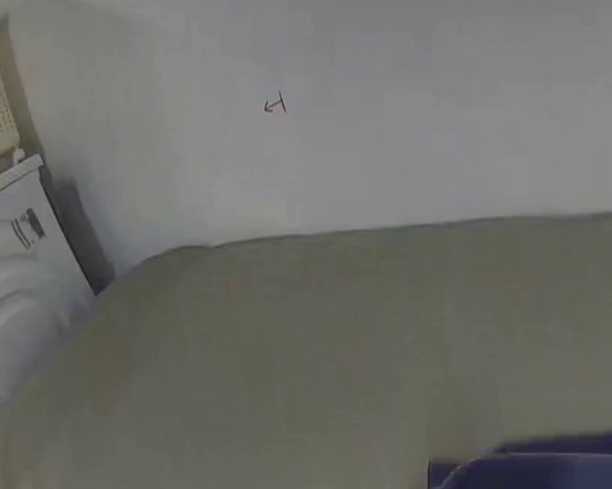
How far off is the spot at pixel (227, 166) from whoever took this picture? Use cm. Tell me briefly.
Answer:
The spot at pixel (227, 166) lies at roughly 92.5 cm from the camera.
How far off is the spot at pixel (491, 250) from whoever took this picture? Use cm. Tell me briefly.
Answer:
The spot at pixel (491, 250) lies at roughly 62.8 cm from the camera.
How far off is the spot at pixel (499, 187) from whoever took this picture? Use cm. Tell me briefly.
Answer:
The spot at pixel (499, 187) lies at roughly 75.4 cm from the camera.
